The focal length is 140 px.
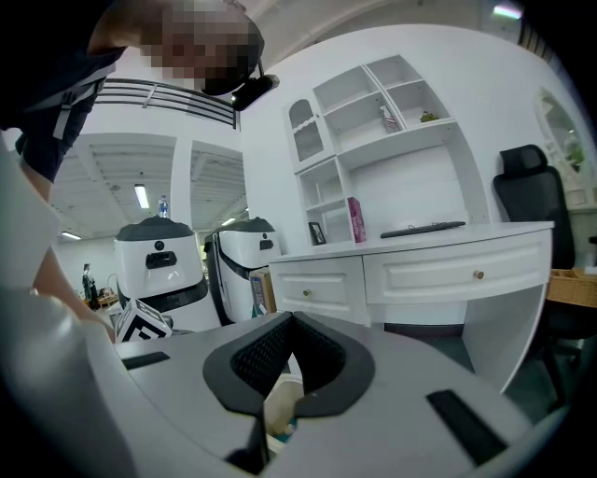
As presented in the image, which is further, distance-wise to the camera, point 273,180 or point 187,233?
point 273,180

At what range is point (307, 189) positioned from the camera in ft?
2.979

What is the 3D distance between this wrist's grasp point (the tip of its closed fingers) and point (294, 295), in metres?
0.437

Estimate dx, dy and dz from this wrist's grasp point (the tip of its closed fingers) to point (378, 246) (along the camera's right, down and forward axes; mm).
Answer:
(214, -34, 231)

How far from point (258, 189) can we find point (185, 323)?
1474 mm

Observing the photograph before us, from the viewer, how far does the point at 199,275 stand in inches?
27.98

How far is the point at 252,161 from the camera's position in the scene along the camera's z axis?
164.8 cm

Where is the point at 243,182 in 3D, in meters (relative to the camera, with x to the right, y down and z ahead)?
(-1.245, -1.311, 3.021)

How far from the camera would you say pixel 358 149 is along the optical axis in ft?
2.148

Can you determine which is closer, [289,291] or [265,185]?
[289,291]

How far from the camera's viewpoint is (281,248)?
4.712ft

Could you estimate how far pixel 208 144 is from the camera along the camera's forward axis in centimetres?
143.8

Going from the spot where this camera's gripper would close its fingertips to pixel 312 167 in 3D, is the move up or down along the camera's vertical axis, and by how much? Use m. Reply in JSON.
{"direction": "up", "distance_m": 0.483}

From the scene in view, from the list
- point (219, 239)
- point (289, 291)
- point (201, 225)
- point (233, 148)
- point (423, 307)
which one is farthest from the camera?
point (201, 225)

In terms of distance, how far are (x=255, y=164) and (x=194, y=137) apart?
2.831 feet

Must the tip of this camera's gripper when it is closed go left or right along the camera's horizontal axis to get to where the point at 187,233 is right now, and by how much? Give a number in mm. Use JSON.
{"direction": "left", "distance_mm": 636}

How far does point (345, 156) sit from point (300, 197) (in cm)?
35.9

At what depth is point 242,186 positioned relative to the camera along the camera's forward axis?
315.2cm

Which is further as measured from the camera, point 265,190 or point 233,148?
point 233,148

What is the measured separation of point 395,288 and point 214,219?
585.0 cm

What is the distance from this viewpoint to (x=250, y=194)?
5.677ft

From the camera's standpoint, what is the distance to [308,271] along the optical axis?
46.7 cm

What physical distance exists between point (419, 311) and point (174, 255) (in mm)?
1486

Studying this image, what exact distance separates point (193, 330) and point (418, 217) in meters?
1.435

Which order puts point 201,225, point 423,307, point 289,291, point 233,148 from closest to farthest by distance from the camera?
point 289,291
point 423,307
point 233,148
point 201,225

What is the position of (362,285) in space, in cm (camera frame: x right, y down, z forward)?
(17.9, 12.8, 36.5)

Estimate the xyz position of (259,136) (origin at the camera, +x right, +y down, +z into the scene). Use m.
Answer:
(-0.477, -1.281, 1.511)
